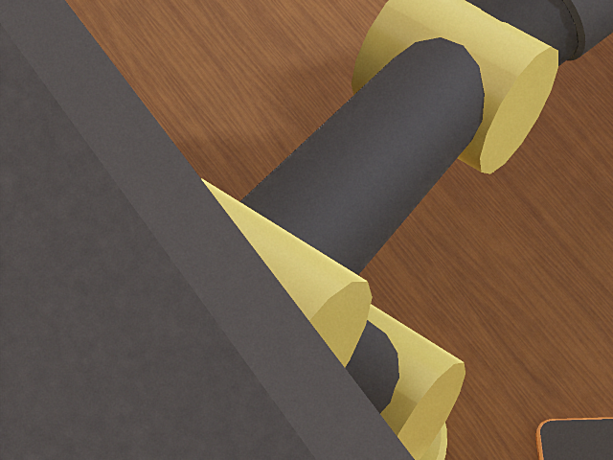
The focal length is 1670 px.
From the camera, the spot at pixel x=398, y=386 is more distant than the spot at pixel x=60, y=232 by 37 centimetres.
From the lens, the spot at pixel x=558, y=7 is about 100 centimetres away.
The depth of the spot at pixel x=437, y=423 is 98 centimetres.
